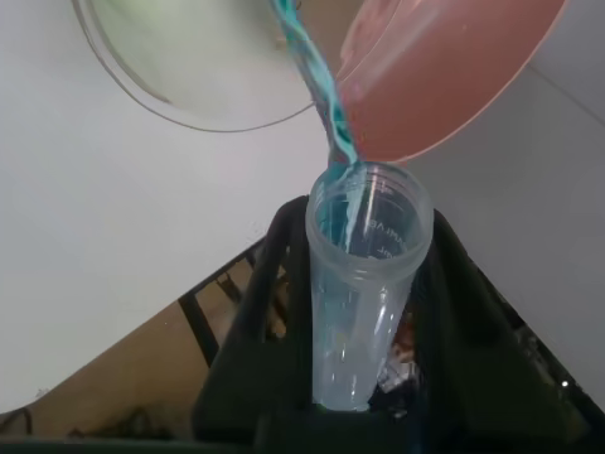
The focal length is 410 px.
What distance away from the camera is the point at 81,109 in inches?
8.08

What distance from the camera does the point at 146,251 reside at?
0.323m

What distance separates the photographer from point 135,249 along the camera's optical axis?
0.315 m

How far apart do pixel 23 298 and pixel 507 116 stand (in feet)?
1.483

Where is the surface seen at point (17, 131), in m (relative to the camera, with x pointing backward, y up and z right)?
(-0.198, 0.045, -0.134)

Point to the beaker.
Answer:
(194,63)

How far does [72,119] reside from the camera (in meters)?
0.207

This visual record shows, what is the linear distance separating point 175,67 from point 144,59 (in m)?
0.016

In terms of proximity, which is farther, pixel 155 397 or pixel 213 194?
pixel 155 397

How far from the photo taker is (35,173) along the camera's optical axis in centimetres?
22.0

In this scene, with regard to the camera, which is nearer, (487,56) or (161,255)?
(487,56)

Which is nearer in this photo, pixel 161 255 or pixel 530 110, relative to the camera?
pixel 161 255

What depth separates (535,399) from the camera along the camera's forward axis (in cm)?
6.6

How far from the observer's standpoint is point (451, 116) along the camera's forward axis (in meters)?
0.265

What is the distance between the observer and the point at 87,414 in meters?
1.711

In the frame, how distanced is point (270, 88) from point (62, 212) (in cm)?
14.5

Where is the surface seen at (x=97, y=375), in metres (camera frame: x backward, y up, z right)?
(-1.754, -0.625, -0.862)

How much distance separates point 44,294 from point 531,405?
324mm
